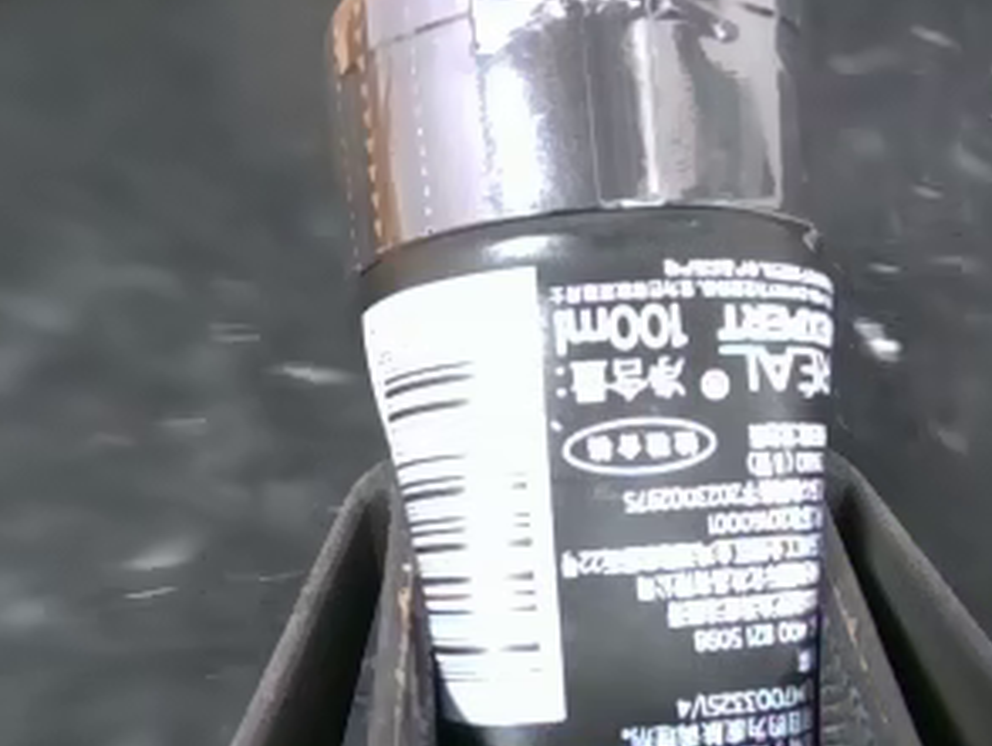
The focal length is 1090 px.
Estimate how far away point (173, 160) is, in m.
0.197
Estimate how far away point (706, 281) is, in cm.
8.9
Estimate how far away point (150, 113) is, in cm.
20.0
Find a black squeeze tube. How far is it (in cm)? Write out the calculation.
Pixel: (592, 281)
Edges: (414, 537), (820, 491)
Span in pixels = sqrt((820 - 414)^2 + (537 - 491)^2) = 409 px
True span ≈ 3.6 cm
Depth = focal length * true span / span in pixels = 1090 * 3.6 / 409 = 9.6 cm
